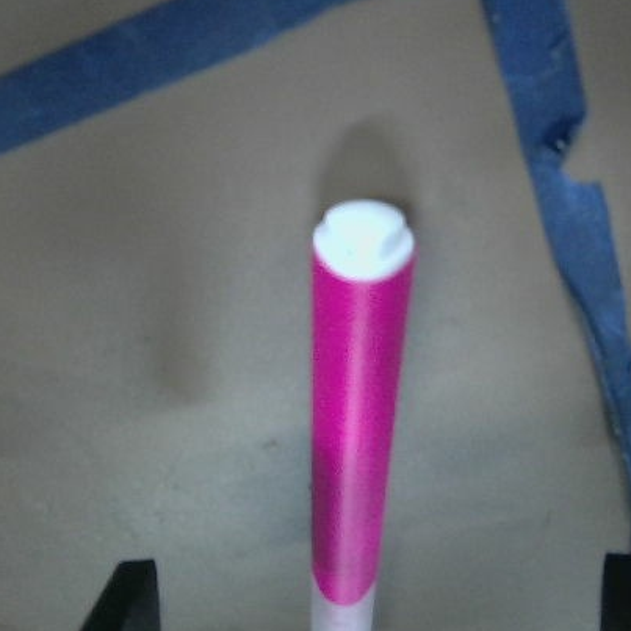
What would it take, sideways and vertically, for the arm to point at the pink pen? Left: 0.6 centimeters, up: 7.4 centimeters
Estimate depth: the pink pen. 10.7 centimeters
